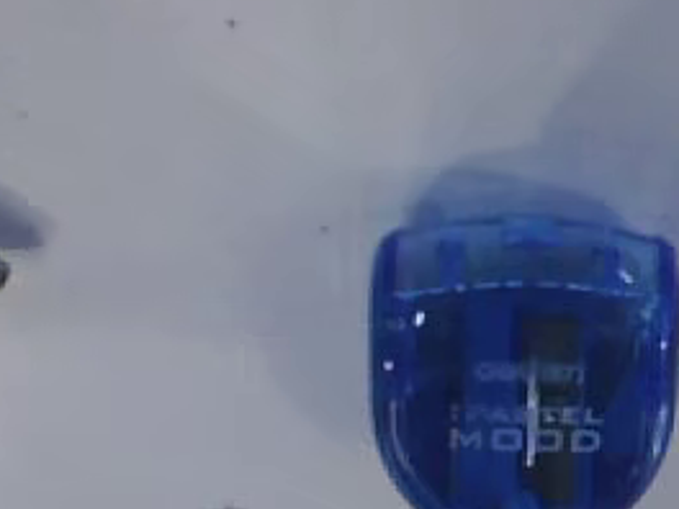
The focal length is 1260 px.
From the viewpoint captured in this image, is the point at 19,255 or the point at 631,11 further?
the point at 19,255

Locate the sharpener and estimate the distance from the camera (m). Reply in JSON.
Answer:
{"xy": [531, 386], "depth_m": 0.142}

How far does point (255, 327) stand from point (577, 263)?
0.146ft

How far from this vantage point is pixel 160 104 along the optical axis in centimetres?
15.5

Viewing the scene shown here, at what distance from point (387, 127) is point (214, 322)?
35mm

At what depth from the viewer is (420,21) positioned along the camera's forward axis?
14.6 cm

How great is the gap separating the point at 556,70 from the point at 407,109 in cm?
1.8

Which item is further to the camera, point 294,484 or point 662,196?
point 294,484

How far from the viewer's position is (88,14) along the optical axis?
152mm

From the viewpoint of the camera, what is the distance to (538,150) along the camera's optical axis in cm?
15.0

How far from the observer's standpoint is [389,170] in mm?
154

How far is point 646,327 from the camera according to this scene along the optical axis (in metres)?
0.141

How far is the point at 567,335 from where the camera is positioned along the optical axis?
14.1cm

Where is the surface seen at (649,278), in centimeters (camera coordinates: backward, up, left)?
(-14.2, -0.3, -3.5)

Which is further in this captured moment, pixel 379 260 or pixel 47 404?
pixel 47 404

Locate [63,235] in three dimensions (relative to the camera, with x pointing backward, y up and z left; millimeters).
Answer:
(-163, 2, 33)

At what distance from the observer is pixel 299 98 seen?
0.152 metres
